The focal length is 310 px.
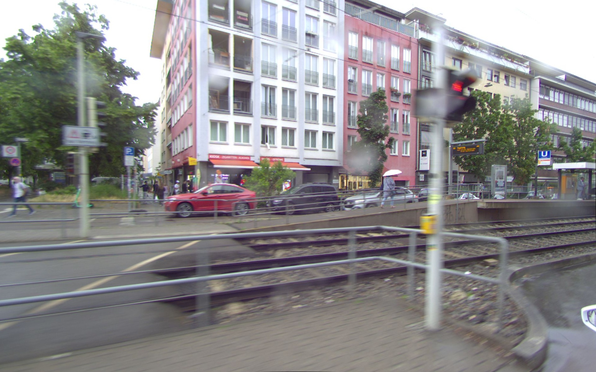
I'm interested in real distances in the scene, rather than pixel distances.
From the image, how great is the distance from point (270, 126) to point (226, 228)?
1499 centimetres

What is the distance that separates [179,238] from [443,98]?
702 cm

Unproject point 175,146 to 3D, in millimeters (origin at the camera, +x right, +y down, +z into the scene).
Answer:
(-12562, -4029, 30675)

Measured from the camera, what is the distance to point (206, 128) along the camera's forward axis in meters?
20.6

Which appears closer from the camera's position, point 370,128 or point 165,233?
point 165,233

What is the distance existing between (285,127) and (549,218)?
18.0 m

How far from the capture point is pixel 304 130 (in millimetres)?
25236

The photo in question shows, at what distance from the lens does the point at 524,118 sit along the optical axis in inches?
1328

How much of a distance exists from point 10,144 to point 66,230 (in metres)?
12.9

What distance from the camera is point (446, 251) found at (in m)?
8.11

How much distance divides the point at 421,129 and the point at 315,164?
22669 mm

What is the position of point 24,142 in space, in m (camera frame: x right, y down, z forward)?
(-17.54, -2.79, 19.43)

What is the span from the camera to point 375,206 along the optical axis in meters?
14.6

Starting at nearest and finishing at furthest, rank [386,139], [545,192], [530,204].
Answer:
1. [530,204]
2. [545,192]
3. [386,139]

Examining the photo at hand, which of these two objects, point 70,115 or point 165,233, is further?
point 70,115

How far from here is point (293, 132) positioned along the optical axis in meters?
24.2

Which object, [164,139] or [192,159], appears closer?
[192,159]

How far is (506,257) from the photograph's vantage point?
24.9ft

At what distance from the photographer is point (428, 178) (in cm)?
321

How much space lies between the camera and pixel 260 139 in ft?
76.5

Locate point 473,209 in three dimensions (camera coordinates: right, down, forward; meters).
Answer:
(9.31, 1.08, 16.38)

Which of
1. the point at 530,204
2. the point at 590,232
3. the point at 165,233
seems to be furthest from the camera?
the point at 530,204

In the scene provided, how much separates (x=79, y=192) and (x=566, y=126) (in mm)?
63254
